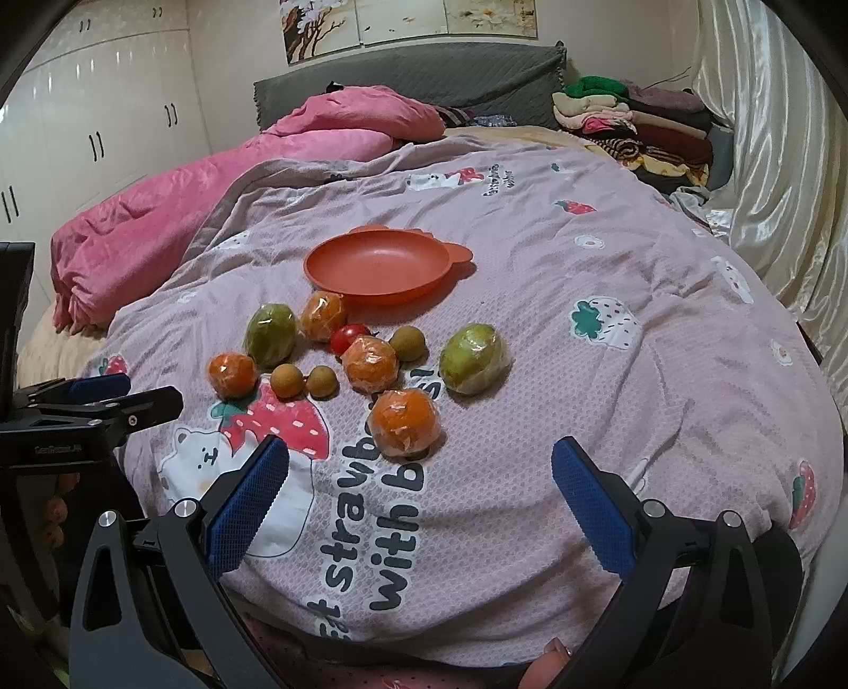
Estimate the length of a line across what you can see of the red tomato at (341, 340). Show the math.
Real size ≈ 3.2 cm
Opposite edges: (330, 349), (363, 325)
Size in pixels = √((363 − 330)² + (349 − 325)²) = 41 px
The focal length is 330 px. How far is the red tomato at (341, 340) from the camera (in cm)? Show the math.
Distance = focal length × real size / size in pixels = 330 × 3.2 / 41 = 25.8 cm
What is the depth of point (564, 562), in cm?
12.5
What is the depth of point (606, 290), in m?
0.260
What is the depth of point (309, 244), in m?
0.373
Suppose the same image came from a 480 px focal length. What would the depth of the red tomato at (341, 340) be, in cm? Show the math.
Distance = focal length × real size / size in pixels = 480 × 3.2 / 41 = 37.5 cm
